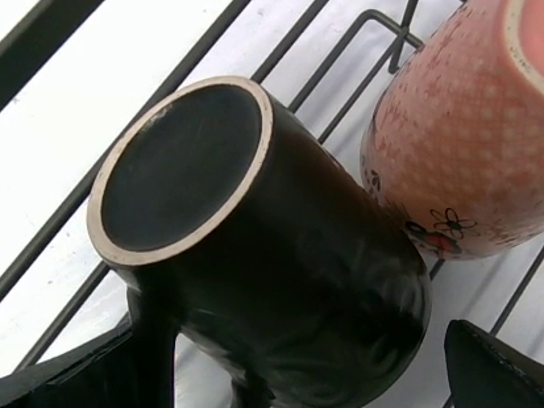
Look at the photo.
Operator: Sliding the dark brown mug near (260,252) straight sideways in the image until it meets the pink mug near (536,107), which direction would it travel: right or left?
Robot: right
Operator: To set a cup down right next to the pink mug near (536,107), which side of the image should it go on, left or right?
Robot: right
